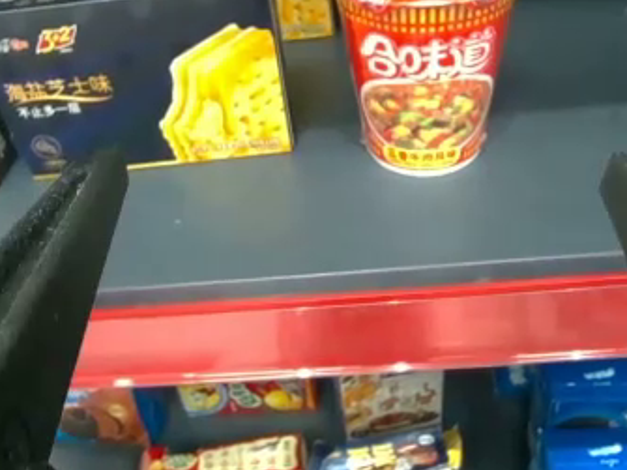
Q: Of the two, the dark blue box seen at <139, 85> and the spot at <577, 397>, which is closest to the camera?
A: the dark blue box seen at <139, 85>
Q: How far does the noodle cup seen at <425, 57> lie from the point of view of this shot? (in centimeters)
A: 27.2cm
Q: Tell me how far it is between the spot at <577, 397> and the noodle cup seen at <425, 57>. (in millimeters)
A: 368mm
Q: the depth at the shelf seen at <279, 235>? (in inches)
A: 11.9in
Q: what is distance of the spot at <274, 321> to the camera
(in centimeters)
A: 27.3cm
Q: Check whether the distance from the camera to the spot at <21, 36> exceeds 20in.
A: nope
